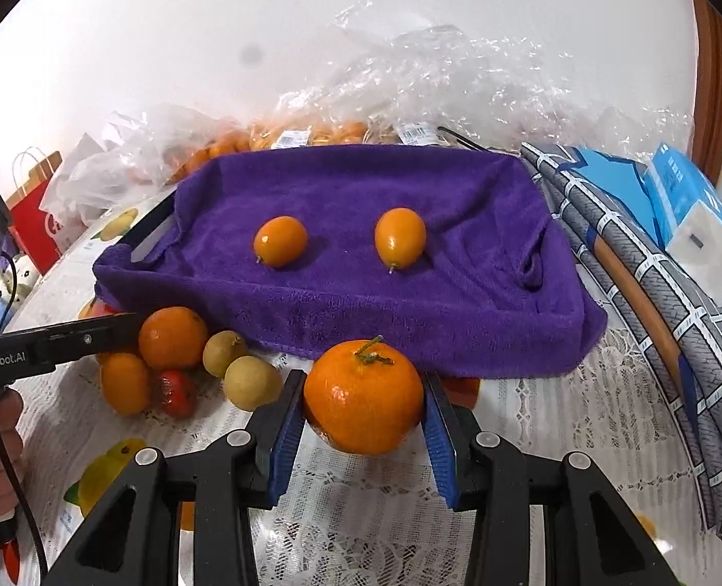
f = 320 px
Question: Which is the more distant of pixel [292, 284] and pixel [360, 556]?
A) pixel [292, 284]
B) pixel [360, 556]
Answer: A)

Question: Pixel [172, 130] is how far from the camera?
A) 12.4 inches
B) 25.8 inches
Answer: A)

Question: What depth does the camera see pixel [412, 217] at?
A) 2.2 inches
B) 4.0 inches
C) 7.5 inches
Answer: C)

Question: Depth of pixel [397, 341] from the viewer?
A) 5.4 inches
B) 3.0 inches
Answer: A)

